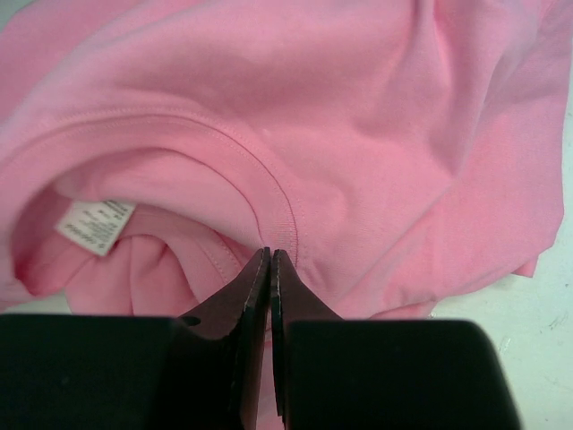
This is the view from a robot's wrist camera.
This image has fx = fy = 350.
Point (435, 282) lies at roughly 19.6 centimeters from the camera.
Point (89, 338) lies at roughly 3.2 centimeters from the camera.
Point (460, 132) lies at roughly 16.5 centimeters from the camera.
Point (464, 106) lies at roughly 16.2 centimeters from the camera.
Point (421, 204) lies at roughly 16.8 centimeters from the camera.
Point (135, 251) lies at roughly 20.9 centimeters from the camera.
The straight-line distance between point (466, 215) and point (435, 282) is 4.3 centimeters.
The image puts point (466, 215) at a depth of 20.1 centimeters.
